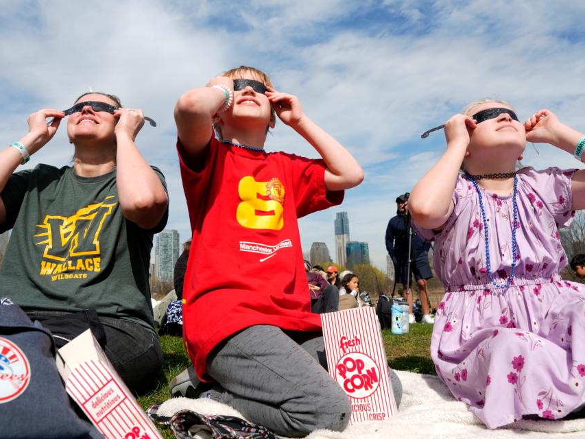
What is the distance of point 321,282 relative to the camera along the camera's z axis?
8.50 metres

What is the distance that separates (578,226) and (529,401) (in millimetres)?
34635

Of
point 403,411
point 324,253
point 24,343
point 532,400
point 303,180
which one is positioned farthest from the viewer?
point 324,253

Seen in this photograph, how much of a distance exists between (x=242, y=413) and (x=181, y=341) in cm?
383

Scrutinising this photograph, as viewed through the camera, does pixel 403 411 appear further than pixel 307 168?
No

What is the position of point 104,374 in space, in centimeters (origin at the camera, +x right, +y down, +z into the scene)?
(-64, 53, 173)

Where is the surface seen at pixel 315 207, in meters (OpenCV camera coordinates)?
(0.14, -0.07, 3.03)

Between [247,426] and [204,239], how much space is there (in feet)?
3.05

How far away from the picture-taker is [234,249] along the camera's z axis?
8.30 feet

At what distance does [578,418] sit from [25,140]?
3.16 m

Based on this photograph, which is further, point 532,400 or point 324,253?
point 324,253

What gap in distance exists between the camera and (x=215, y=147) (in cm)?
269

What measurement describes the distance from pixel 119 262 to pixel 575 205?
102 inches

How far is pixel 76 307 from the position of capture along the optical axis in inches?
105

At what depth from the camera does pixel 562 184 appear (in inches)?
112

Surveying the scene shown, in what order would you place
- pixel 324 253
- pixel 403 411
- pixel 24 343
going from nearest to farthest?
pixel 24 343 < pixel 403 411 < pixel 324 253

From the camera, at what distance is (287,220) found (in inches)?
108

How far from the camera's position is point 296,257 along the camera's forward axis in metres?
2.72

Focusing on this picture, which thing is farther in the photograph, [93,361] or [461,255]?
[461,255]

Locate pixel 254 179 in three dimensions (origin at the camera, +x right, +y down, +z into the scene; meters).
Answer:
(-0.21, -0.22, 2.76)

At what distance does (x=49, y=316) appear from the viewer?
8.43ft

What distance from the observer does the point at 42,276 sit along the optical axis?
274cm

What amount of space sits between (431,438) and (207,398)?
3.55 feet
